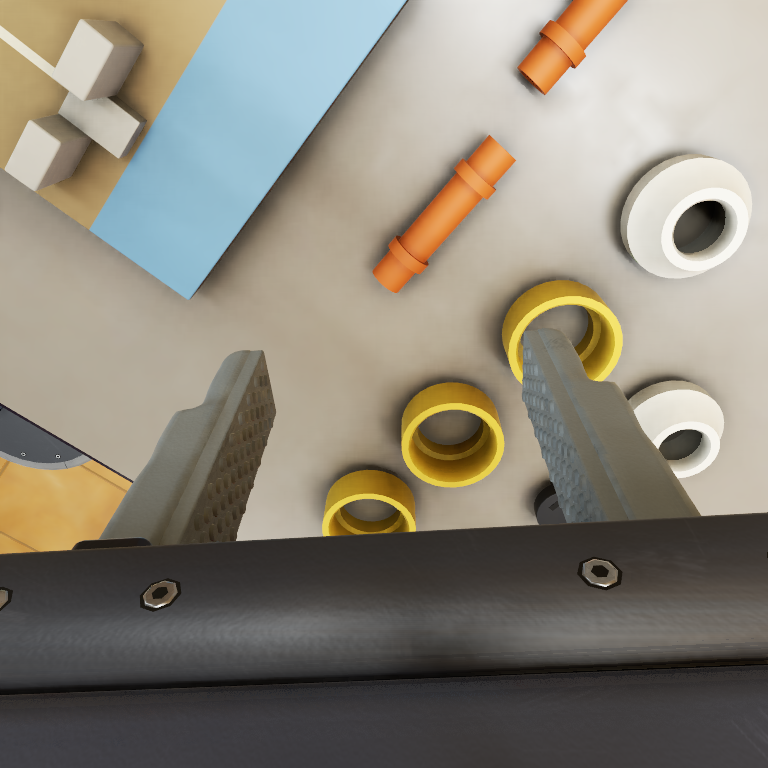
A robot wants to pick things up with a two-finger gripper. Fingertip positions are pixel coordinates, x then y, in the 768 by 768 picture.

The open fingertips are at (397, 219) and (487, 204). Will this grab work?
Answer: No

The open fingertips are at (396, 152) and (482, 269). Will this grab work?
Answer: Yes

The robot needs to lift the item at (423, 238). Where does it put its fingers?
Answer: [[406, 185], [470, 242]]

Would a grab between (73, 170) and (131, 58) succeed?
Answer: No

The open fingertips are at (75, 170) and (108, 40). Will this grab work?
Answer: No

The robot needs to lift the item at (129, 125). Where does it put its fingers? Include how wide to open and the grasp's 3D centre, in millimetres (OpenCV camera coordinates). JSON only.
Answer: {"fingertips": [[39, 68], [158, 162]], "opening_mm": 49, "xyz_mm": [-104, -98, 225]}

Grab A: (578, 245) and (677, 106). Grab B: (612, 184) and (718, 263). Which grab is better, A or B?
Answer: B

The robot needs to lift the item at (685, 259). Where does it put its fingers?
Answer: [[627, 275], [731, 145]]

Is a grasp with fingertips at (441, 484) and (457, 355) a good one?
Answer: Yes

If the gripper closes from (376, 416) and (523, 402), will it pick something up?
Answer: Yes

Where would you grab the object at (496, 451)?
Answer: [[381, 432], [520, 415]]

